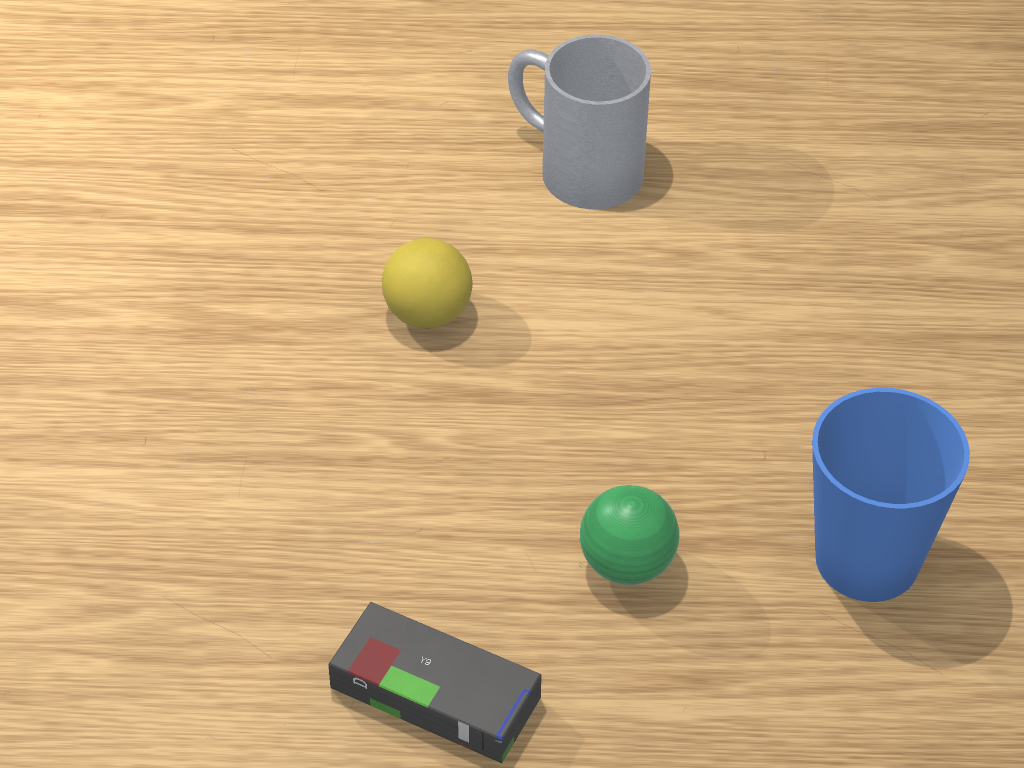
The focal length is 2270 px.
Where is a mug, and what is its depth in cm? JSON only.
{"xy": [585, 131], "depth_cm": 145.3}
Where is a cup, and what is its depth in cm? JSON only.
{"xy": [884, 467], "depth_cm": 130.1}
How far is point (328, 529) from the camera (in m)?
1.33
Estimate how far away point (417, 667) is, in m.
1.23
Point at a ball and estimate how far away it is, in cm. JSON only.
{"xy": [629, 535], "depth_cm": 126.1}
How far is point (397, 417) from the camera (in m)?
1.38
